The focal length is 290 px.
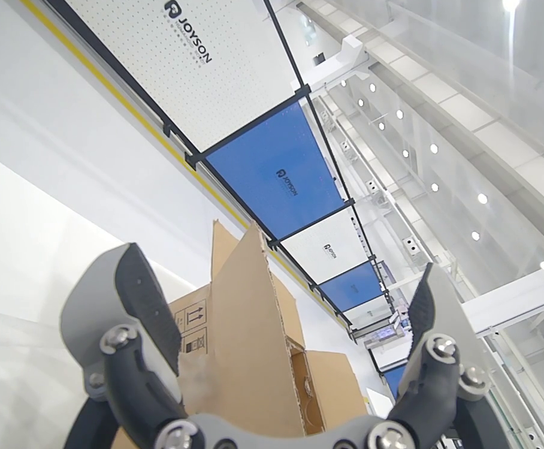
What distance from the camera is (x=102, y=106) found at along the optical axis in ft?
5.751

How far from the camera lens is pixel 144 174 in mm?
1805

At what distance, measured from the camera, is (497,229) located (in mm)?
6934

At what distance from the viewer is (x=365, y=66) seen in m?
8.656

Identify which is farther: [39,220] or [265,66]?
[265,66]

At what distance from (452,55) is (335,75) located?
9.918ft

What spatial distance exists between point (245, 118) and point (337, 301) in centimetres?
370.1

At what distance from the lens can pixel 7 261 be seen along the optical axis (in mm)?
313

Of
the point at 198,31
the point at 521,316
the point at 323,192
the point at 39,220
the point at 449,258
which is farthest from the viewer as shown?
the point at 449,258

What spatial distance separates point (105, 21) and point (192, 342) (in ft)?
7.260

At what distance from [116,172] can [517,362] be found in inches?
388.61

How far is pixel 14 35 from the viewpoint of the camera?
1.347 metres

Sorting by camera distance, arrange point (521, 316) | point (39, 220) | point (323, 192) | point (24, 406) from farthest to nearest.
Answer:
point (521, 316)
point (323, 192)
point (39, 220)
point (24, 406)

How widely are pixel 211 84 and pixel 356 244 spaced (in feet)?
8.756

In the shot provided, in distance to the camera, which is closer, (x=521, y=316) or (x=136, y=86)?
(x=136, y=86)

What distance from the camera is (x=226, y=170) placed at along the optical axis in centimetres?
269.4

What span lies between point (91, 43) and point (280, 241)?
2469 millimetres

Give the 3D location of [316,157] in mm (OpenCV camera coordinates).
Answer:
(428, -628, 2774)

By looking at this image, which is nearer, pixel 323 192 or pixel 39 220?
pixel 39 220

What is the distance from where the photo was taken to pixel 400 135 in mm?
9152

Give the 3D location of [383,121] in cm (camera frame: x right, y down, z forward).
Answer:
(362.9, -334.2, 947.8)

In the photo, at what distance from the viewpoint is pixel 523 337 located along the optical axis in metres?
6.873

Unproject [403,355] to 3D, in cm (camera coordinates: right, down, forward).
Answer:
(322.4, 320.9, 656.3)
